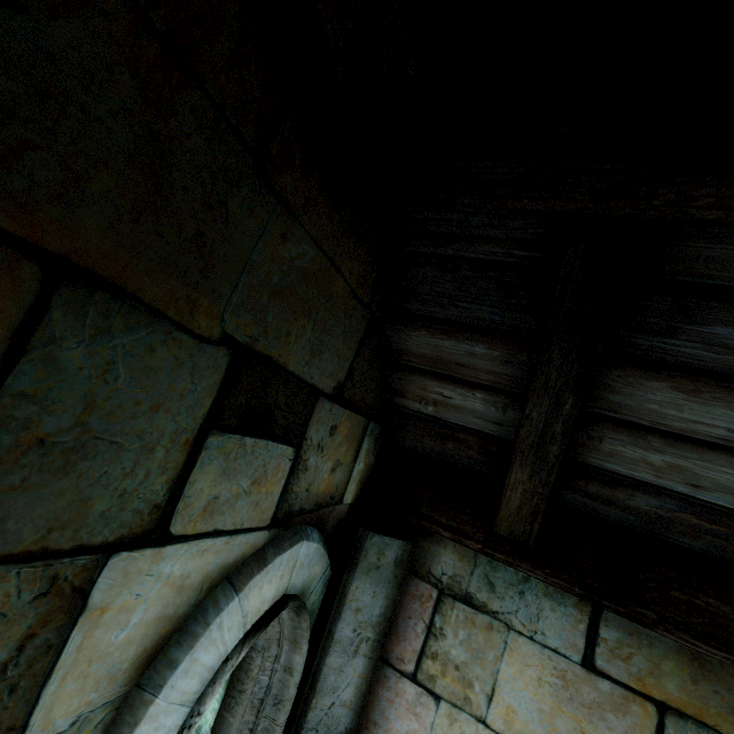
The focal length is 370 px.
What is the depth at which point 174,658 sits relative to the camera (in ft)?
3.43

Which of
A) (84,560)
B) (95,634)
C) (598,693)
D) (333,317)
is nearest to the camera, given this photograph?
(84,560)

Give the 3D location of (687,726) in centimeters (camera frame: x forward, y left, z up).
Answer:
(148, -129, -145)

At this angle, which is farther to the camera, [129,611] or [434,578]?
[434,578]

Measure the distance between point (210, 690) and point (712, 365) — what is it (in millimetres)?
1942

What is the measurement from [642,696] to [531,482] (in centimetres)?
99

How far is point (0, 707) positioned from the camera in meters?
0.70

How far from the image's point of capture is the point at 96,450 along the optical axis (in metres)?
0.74

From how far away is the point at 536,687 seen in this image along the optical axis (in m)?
1.68

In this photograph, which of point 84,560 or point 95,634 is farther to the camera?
point 95,634

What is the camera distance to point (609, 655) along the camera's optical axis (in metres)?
1.63

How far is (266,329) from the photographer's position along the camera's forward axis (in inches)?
43.2

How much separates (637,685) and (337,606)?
52.6 inches

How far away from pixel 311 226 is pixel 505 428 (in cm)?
124

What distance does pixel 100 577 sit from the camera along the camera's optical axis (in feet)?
2.68

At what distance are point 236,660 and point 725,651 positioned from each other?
1.88 metres

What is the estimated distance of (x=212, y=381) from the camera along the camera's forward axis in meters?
0.96

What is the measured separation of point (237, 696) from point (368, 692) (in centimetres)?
63

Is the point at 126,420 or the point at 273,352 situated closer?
the point at 126,420

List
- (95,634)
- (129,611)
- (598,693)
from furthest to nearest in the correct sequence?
(598,693) → (129,611) → (95,634)

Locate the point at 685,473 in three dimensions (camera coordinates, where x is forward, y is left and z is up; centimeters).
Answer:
(143, -124, -41)

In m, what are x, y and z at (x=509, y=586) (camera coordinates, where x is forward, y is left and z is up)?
(1.83, -0.71, -1.10)

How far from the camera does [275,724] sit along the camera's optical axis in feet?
5.63
